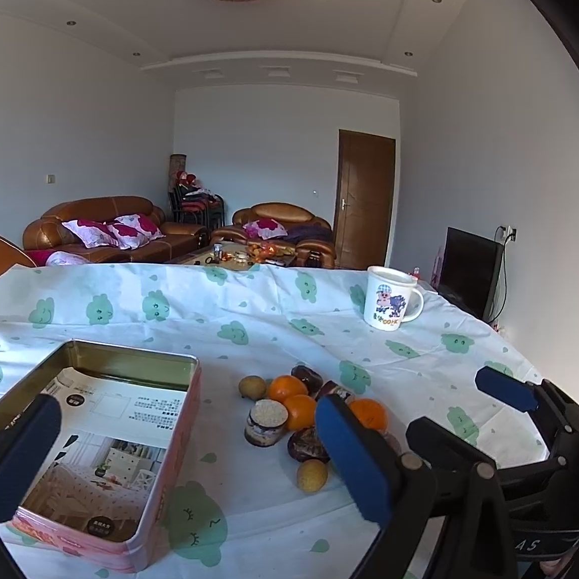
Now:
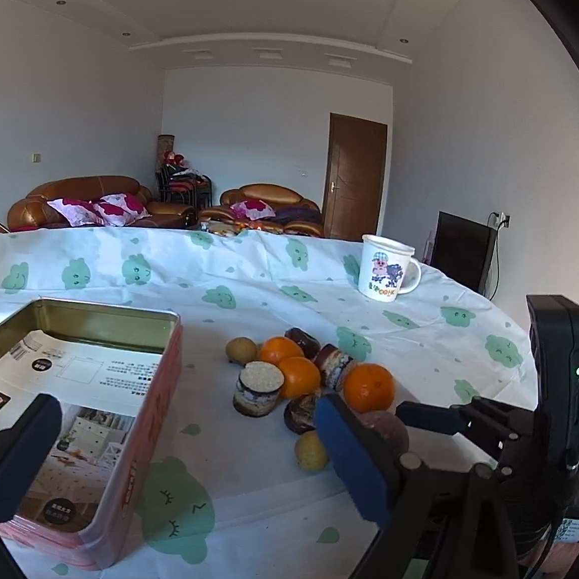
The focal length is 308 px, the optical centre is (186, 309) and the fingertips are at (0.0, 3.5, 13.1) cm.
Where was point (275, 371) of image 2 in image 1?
[281, 408]
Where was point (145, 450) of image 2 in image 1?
[172, 477]
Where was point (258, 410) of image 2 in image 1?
[265, 441]
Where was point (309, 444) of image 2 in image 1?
[307, 471]
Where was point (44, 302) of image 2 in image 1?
[76, 343]
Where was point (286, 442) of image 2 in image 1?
[289, 469]
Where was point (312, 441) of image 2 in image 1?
[310, 468]
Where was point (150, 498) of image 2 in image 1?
[175, 515]
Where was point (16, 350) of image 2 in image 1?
[51, 386]
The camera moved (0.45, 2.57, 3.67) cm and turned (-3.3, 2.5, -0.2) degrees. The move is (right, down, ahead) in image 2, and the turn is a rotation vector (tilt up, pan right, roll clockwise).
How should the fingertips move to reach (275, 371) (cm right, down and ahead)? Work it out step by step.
Match in image 1: (281, 408)
Lens distortion: too large to triangulate
Estimated depth ≈ 22.2 cm
Right of the camera ≈ 6.7 cm
Down from the camera ≈ 4.7 cm
From the fingertips = (right, down, depth) - fingertips = (6.7, 4.7, 22.2) - (0.0, 3.5, 13.1) = (6.7, 1.2, 9.1) cm
Would the fingertips close on that exact spot? no
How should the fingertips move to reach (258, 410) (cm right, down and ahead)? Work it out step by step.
Match in image 1: (265, 441)
Lens distortion: too large to triangulate
Estimated depth ≈ 21.2 cm
Right of the camera ≈ 5.2 cm
Down from the camera ≈ 7.4 cm
From the fingertips = (right, down, depth) - fingertips = (5.2, 7.4, 21.2) - (0.0, 3.5, 13.1) = (5.2, 3.9, 8.1) cm
Would the fingertips close on that exact spot? no
